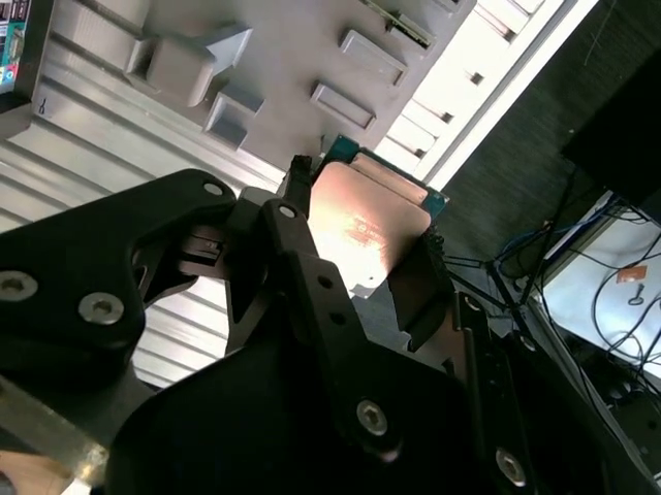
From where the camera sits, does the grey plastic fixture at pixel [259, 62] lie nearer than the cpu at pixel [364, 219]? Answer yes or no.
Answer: no
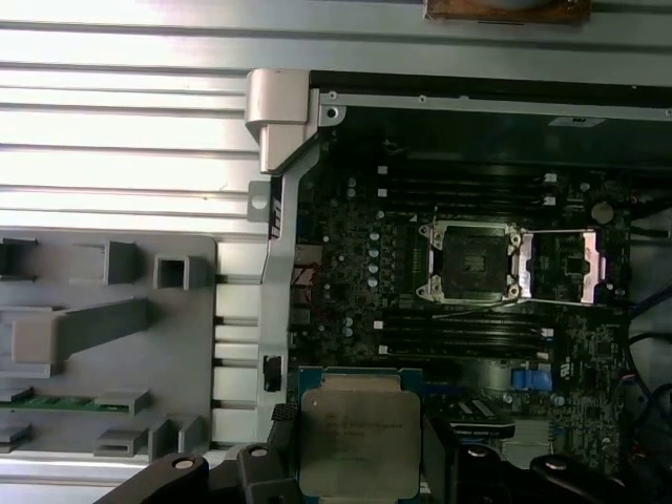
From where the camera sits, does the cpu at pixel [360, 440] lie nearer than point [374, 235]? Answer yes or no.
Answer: yes
